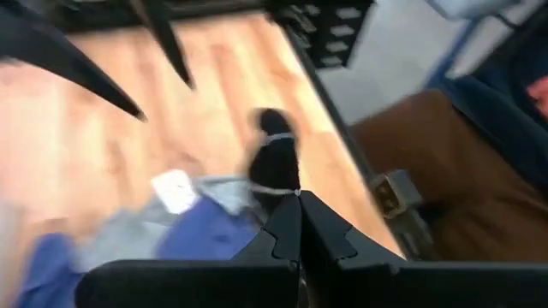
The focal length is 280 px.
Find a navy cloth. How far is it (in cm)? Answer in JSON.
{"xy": [208, 235], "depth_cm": 29.8}
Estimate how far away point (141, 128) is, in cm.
38.6
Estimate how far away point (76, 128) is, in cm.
37.7
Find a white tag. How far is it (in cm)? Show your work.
Location: (172, 184)
Endpoints: (160, 199), (191, 183)
Apparent size = sqrt((191 - 160)^2 + (199 - 183)^2) = 35 px
True size: about 4.0 cm
Distance from the camera = focal length * true size / apparent size = 280 * 4.0 / 35 = 32.0 cm
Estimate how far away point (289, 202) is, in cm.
9.2
